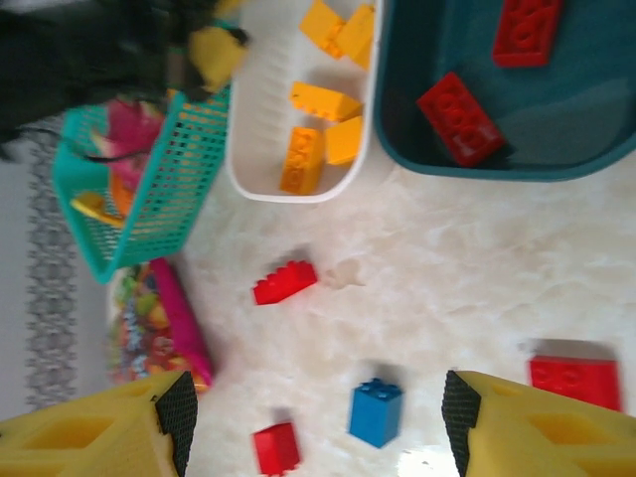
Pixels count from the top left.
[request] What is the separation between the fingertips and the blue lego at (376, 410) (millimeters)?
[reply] 238 mm.
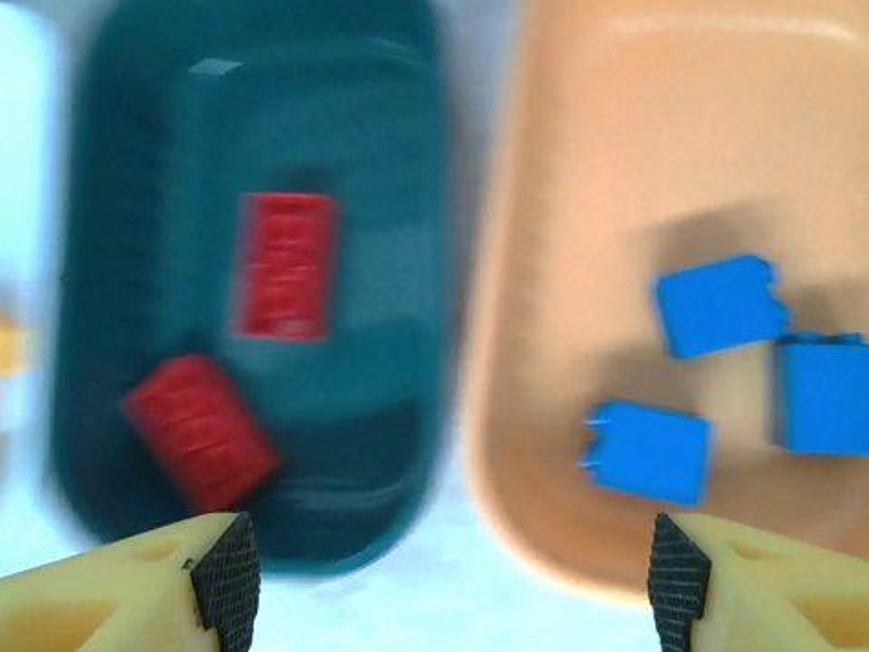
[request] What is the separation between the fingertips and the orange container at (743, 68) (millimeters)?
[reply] 276 mm.
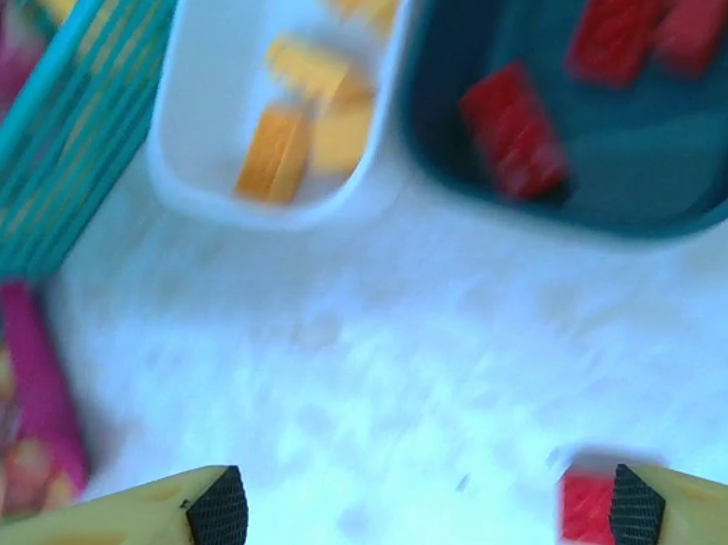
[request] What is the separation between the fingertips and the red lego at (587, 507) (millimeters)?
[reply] 192 mm.
